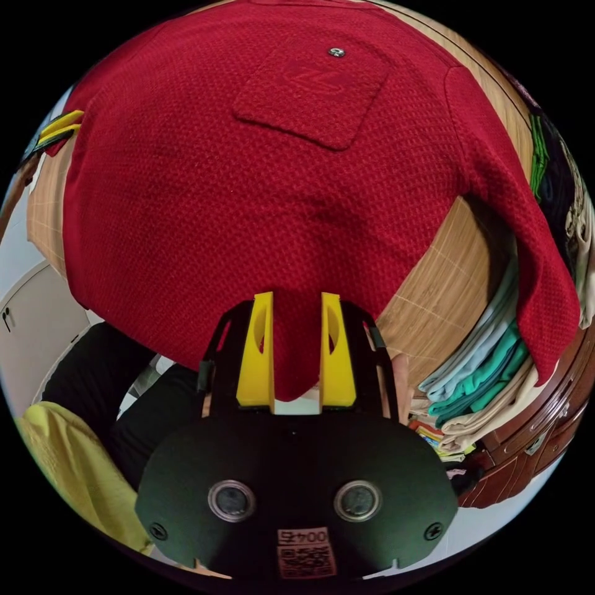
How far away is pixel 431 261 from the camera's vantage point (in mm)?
154

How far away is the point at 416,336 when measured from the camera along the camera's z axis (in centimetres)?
20.1

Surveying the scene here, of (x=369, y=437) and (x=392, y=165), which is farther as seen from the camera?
(x=392, y=165)

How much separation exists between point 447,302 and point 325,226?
187mm

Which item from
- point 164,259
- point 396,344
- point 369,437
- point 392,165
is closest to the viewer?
point 369,437

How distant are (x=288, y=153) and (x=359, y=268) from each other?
0.12 m

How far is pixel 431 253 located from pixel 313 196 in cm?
13.9

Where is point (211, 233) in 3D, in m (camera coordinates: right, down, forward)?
(-0.078, -0.062, 0.138)

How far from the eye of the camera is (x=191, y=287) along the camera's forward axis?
0.17 meters

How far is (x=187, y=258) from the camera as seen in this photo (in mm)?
149

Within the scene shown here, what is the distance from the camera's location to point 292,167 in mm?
113

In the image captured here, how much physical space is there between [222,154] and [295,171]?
6.6 centimetres

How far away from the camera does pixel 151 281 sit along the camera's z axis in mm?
159

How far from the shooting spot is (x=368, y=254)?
0.15m

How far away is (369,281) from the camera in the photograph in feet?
0.52

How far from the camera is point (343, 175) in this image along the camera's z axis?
115mm

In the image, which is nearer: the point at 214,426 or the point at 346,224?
the point at 214,426

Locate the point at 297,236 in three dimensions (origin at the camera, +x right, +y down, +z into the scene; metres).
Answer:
(-0.001, -0.055, 0.139)

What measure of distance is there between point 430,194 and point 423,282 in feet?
0.31

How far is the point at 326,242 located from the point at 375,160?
0.278ft

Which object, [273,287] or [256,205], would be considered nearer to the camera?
[256,205]

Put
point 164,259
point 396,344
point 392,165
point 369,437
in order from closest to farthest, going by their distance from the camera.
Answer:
point 369,437, point 392,165, point 164,259, point 396,344

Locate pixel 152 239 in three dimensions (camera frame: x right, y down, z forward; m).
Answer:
(-0.156, -0.067, 0.138)
